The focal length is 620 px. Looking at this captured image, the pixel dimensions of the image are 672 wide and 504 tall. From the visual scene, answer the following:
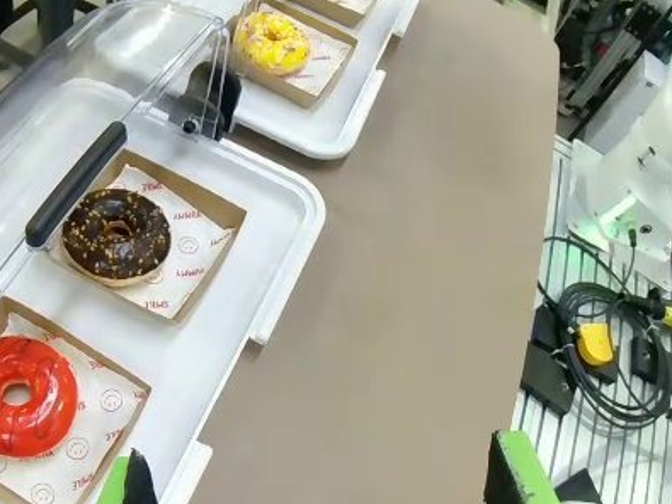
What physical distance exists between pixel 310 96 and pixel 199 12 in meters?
0.227

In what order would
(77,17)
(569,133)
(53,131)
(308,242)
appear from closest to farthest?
(53,131) → (308,242) → (77,17) → (569,133)

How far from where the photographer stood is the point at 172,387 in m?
0.461

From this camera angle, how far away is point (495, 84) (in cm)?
85.2

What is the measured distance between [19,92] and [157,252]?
0.176 meters

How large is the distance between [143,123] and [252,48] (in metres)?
0.170

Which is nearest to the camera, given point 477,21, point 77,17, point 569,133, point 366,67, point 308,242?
point 308,242

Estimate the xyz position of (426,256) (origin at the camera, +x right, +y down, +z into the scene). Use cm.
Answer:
(9.3, 0.4, 63.2)

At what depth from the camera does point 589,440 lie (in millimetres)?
761

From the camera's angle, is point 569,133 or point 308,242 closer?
point 308,242

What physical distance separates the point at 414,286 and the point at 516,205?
0.206 metres

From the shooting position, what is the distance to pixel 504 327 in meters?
0.618

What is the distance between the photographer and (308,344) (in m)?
0.531

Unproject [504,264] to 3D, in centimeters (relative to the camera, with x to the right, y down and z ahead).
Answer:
(18.6, 1.3, 66.6)

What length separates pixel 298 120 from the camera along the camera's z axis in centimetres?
66.1

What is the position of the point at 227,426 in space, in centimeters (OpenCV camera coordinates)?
(-8.4, 13.7, 46.7)

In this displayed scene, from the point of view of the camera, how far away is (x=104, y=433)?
0.421 meters

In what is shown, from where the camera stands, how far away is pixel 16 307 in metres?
0.423

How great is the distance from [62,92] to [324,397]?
317 mm

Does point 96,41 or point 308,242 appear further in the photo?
point 308,242

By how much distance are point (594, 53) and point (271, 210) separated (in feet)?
7.406

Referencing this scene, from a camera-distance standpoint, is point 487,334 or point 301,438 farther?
point 487,334

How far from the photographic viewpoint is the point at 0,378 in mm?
387
